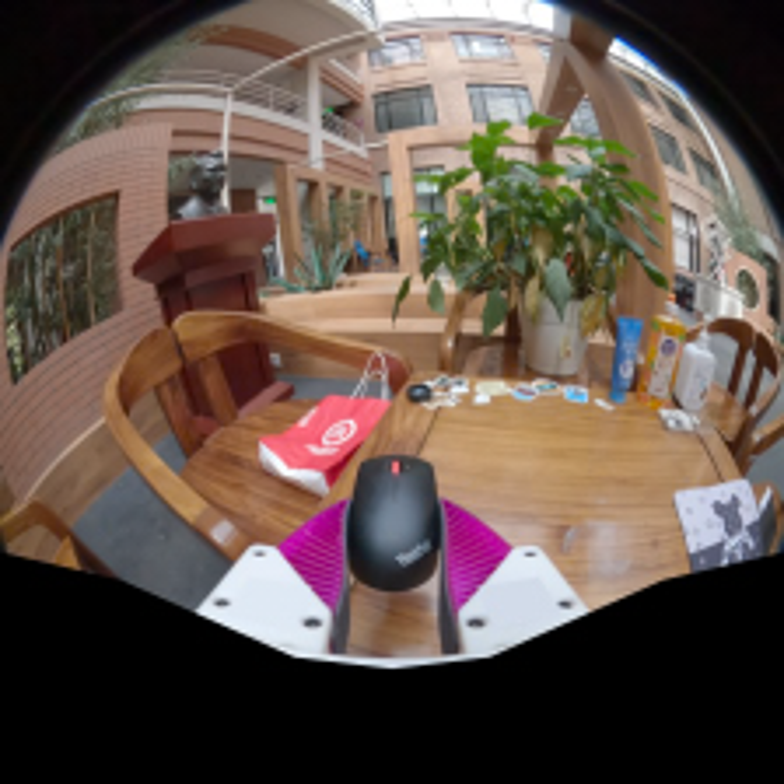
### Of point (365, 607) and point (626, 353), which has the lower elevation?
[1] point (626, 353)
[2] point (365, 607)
2

